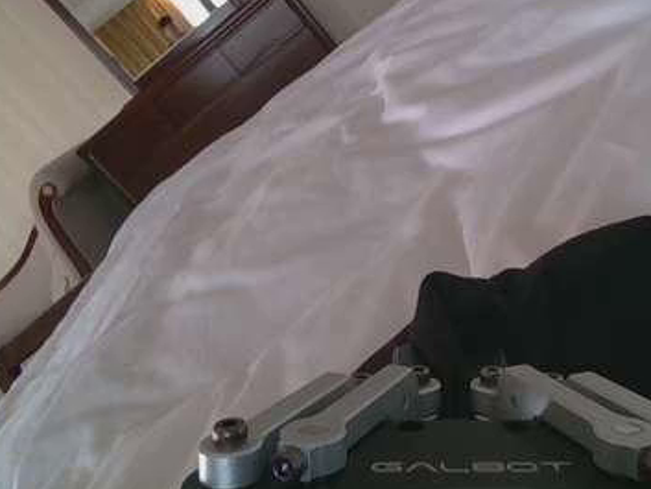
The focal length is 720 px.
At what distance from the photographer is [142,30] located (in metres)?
3.457

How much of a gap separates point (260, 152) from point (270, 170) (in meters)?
0.179

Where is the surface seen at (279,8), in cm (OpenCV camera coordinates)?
(-19.1, -98.9, 300.6)

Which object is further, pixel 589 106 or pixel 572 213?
pixel 589 106

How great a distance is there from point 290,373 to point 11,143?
3.631 metres

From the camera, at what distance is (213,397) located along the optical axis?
1.533 ft

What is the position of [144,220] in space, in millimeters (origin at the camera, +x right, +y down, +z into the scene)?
(-349, -49, 1466)

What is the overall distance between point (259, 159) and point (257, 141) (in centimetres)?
13.3

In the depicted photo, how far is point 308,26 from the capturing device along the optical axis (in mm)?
3029

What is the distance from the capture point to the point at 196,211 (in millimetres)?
1043

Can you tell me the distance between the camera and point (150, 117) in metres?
3.177

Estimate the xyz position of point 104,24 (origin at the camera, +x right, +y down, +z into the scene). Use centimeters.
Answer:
(-102.7, -102.9, 344.4)

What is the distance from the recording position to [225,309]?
0.598 metres

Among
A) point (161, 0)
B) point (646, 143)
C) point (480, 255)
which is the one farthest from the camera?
point (161, 0)

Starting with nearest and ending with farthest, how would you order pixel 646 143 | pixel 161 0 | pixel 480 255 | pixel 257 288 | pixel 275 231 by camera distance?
pixel 646 143 < pixel 480 255 < pixel 257 288 < pixel 275 231 < pixel 161 0

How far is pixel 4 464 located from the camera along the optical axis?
0.629 metres

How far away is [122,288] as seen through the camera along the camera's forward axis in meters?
0.928

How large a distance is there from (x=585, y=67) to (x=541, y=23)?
0.151 meters

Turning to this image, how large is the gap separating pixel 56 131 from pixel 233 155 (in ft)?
8.827

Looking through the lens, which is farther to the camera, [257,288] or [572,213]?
[257,288]

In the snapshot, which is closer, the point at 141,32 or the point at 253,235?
the point at 253,235

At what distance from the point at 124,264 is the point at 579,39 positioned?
0.776m

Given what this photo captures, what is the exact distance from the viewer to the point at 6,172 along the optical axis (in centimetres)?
372.4
